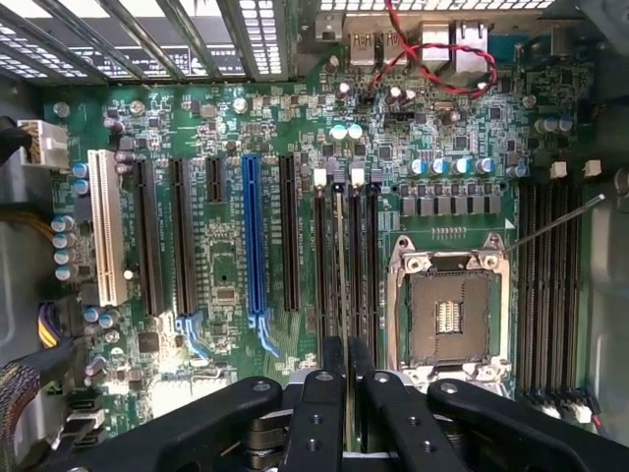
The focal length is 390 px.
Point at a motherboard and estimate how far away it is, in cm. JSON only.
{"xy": [226, 266], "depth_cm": 23.2}
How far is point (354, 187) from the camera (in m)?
0.220
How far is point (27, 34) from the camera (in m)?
0.156
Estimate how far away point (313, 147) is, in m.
0.227
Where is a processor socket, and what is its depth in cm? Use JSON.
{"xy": [449, 305], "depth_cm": 23.8}
